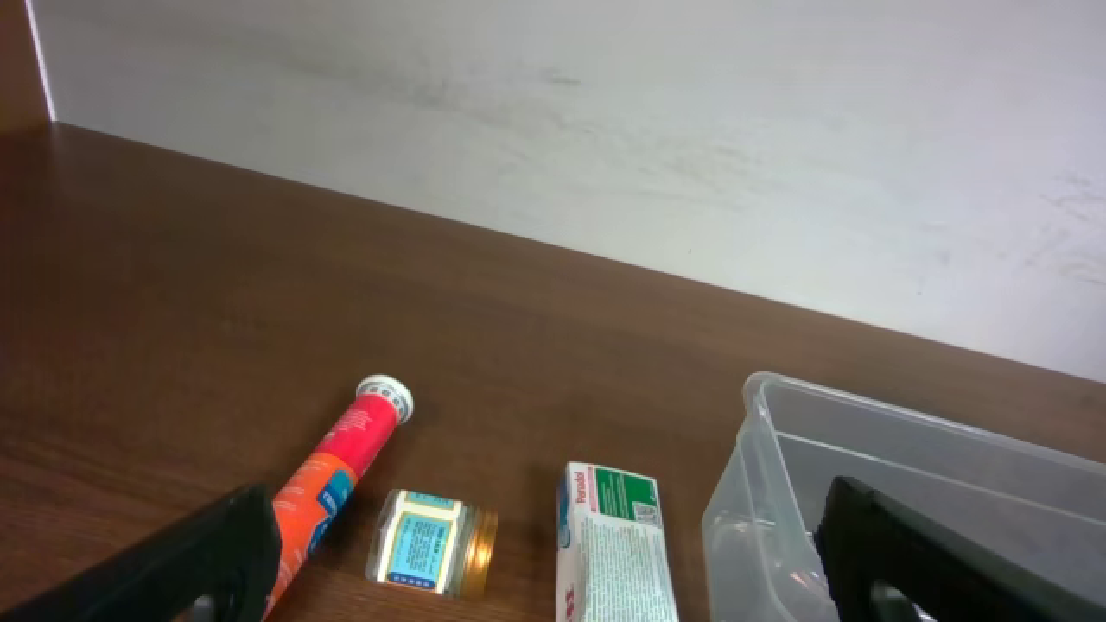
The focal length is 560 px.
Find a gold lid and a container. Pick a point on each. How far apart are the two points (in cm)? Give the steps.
Gold lid: pixel (477, 555), depth ≈ 23.9 cm
Container: pixel (436, 533), depth ≈ 23.9 cm
Gap in the image plane ≈ 2.0 cm
Depth gap = 23.9 − 23.9 = 0.0 cm
Total distance = √(gap in the image plane² + depth gap²) = √(2.0² + 0.0²) = 2.0 cm
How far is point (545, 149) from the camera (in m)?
0.577
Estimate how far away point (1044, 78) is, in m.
0.510
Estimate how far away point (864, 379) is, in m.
0.532
